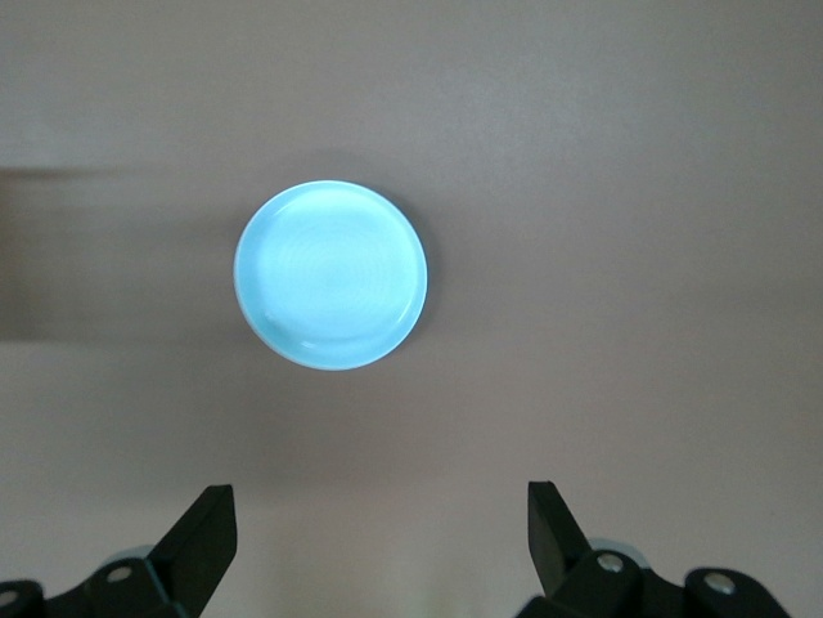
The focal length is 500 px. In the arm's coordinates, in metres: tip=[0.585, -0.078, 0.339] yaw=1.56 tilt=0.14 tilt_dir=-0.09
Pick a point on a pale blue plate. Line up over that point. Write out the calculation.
Pale blue plate: at (329, 260)
Spot straight below the gripper: (404, 282)
Error right in the image ≈ -0.073 m
Error up in the image ≈ 0.022 m
Image right, in the arm's axes = (cos(yaw), sin(yaw)) = (cos(1.56), sin(1.56)) = (0.011, 1.000)
Image up, in the arm's axes = (-sin(yaw), cos(yaw)) = (-1.000, 0.011)
Move = error right × image right + error up × image up = -0.073 × (0.011, 1.000) + 0.022 × (-1.000, 0.011) = (-0.023, -0.073) m
Goal = tip + move = (0.585, -0.078) + (-0.023, -0.073) = (0.562, -0.151) m
Distance to move = √((-0.023)² + (-0.073)²) = 0.077 m
Lined up already (within 0.02 m)? 0.077 ≥ 0.02, so no
